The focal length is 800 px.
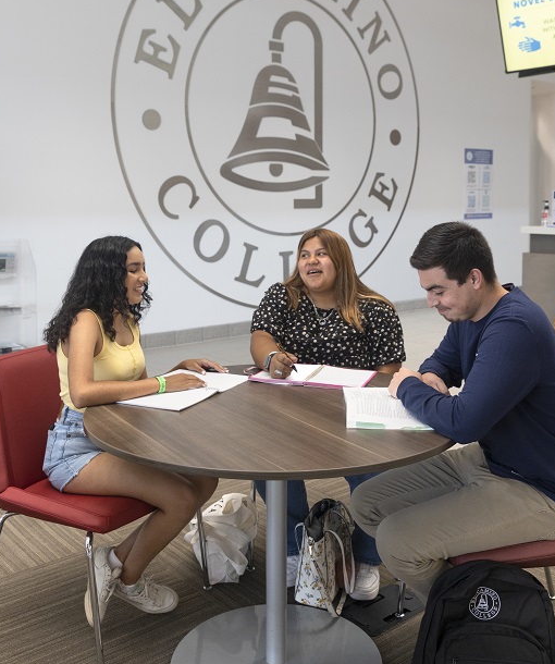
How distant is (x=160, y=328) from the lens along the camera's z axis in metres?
6.60

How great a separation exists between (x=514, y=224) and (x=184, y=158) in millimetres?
4694

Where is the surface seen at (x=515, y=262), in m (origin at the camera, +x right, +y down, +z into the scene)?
(2.90, -0.84, 9.65)

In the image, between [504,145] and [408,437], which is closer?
[408,437]

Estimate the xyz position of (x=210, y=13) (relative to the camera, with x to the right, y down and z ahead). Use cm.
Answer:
(-55, -261, 650)

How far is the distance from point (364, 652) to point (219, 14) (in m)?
5.60

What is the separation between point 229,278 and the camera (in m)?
6.97

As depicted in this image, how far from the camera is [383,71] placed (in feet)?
25.6

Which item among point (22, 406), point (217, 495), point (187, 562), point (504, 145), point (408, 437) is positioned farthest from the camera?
point (504, 145)

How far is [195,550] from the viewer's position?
9.12 ft

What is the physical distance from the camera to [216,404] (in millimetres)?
2274

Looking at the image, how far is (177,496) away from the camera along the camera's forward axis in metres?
2.28

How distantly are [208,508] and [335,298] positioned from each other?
89 cm

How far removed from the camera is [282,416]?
215 cm

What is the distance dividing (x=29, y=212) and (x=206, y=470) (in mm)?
4573

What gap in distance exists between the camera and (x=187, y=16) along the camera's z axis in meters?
6.37

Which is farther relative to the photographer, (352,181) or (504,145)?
(504,145)

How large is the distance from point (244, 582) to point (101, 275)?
113 cm

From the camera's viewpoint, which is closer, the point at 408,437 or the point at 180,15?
the point at 408,437

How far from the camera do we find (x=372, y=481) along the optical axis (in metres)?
2.33

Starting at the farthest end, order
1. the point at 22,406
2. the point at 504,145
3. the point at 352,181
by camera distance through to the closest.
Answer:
the point at 504,145
the point at 352,181
the point at 22,406

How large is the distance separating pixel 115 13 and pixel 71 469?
185 inches

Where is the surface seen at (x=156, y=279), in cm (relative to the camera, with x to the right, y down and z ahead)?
(-99, -43, 651)
